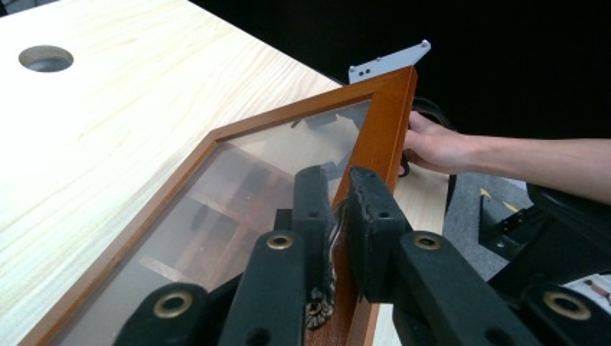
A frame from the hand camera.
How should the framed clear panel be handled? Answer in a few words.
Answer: Grip the frame, not the pane.
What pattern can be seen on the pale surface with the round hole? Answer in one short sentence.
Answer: It has a light wood grain of fine streaks.
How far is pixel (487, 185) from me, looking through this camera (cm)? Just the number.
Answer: 169.3
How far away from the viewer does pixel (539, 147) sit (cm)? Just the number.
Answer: 35.1
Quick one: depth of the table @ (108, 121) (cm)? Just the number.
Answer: 34.0
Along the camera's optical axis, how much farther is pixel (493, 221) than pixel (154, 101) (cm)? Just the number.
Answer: 113.4
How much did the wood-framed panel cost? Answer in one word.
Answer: Unknown
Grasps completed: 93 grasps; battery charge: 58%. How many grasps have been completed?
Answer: 93 grasps
